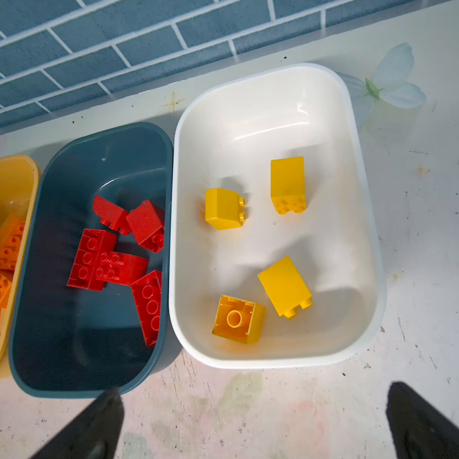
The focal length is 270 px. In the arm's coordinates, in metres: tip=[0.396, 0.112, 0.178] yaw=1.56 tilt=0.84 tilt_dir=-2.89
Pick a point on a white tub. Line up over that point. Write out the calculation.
White tub: at (276, 118)
Going straight down, the gripper lands at: (288, 369)
Gap right in the image ≈ -0.007 m
Gap up in the image ≈ 0.237 m
Image right, in the arm's axes = (cos(yaw), sin(yaw)) = (cos(1.56), sin(1.56)) = (0.011, 1.000)
Image up, in the arm's axes = (-sin(yaw), cos(yaw)) = (-1.000, 0.011)
Move = gap right × image right + gap up × image up = -0.007 × (0.011, 1.000) + 0.237 × (-1.000, 0.011) = (-0.237, -0.004) m
Target = tip + move = (0.396, 0.112) + (-0.237, -0.004) = (0.159, 0.108) m
Distance to move = √((-0.237)² + (-0.004)²) = 0.237 m
Lined up before the move (within 0.02 m)? 0.237 ≥ 0.02, so no
